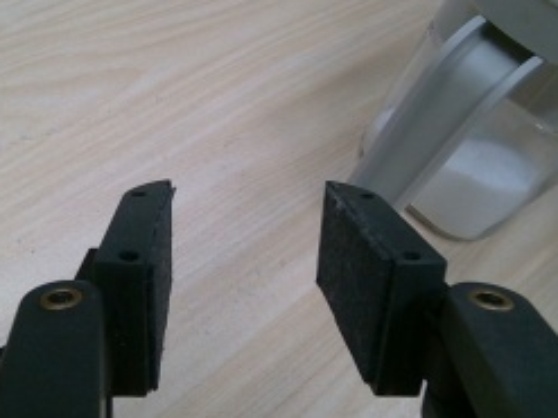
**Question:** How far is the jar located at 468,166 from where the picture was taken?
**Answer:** 7.4 inches.

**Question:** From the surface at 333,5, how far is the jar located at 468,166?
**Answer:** 6.5 inches.

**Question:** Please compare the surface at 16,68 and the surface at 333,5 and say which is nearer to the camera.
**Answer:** The surface at 16,68.

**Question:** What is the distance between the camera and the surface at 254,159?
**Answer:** 8.6 inches.

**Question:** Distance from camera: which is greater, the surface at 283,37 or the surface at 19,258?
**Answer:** The surface at 283,37.

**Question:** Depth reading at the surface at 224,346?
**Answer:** 6.5 inches.

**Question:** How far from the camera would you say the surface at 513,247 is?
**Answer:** 9.1 inches.

